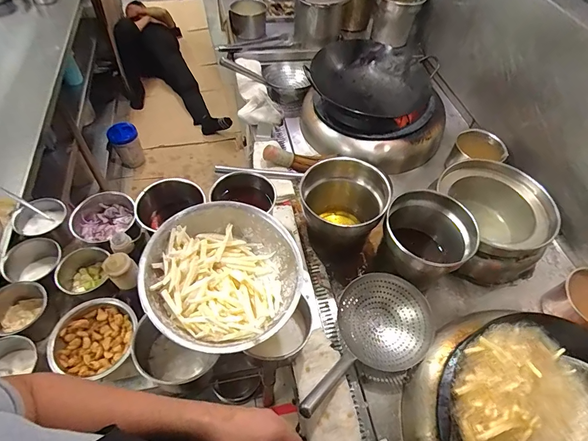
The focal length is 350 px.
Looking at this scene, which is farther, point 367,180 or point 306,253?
point 306,253

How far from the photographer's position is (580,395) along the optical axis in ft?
2.295

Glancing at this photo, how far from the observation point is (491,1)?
1207 millimetres

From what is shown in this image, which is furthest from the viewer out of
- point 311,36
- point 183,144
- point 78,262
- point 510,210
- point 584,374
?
point 183,144

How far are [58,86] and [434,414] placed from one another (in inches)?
67.05

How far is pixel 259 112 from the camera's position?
124.0 centimetres

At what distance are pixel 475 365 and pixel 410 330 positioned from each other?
8.73 inches

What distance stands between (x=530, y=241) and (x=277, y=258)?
0.728 meters

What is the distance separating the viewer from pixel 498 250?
0.968m

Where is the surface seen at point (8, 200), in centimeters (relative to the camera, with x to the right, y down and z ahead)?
(-73.6, -5.3, 89.8)

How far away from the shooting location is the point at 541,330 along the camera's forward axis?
2.451 ft

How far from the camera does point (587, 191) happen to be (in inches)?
37.17

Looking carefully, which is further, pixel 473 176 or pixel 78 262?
pixel 473 176

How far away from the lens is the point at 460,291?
3.330 ft

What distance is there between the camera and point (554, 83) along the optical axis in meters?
1.079

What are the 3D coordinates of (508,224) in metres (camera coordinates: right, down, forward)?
(0.644, 0.013, 1.052)

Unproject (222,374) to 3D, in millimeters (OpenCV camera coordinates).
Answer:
(-162, 351, 794)

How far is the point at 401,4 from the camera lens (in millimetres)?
1570

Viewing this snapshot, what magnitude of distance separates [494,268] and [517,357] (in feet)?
1.171

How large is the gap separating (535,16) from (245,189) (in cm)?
105.0

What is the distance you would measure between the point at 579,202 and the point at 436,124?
1.601 ft

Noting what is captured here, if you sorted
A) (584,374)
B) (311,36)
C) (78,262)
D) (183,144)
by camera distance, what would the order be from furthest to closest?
(183,144), (311,36), (78,262), (584,374)

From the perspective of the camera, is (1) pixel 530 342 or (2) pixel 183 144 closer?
(1) pixel 530 342
